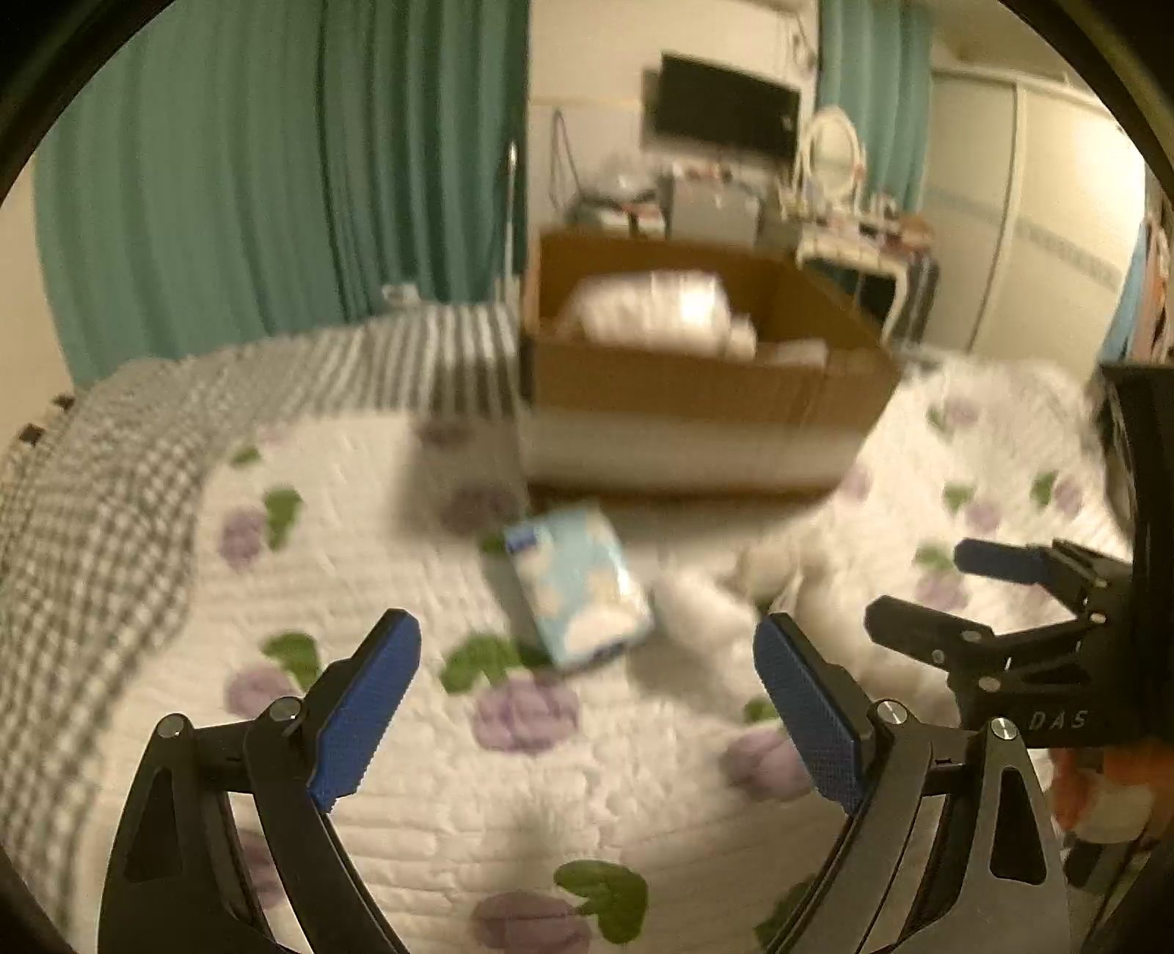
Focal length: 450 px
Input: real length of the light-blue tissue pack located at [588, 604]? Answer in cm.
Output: 7.9cm.
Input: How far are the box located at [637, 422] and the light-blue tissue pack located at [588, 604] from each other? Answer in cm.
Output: 8.9cm.
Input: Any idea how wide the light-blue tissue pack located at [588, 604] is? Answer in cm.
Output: 5.1cm.
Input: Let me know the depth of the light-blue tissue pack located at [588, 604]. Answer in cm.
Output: 21.0cm.
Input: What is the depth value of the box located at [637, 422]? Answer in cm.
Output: 20.9cm.
